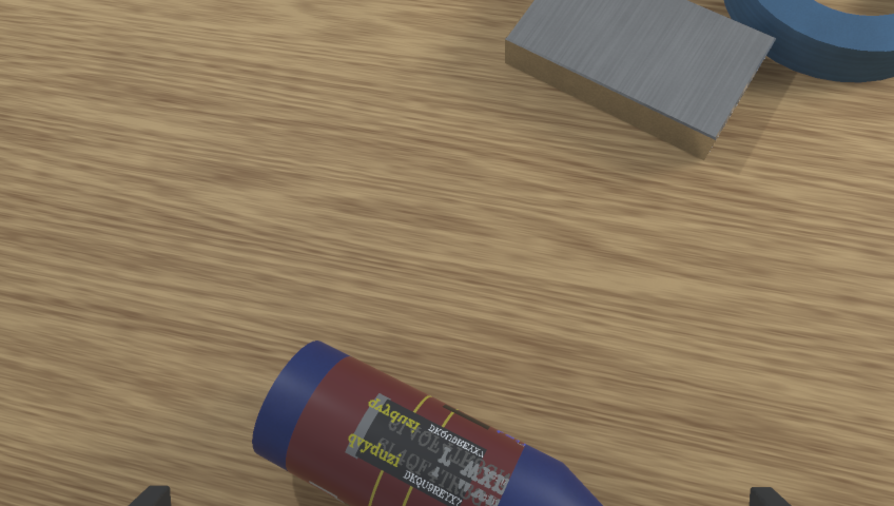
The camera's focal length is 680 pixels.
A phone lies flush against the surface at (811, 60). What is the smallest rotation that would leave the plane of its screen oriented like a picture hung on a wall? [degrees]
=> 0
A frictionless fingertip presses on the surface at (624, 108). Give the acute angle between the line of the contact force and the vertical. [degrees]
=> 90
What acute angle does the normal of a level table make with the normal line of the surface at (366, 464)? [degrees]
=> 19
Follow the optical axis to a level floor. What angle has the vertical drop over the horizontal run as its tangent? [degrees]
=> 69
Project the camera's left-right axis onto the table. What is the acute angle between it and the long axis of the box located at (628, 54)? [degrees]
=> 33
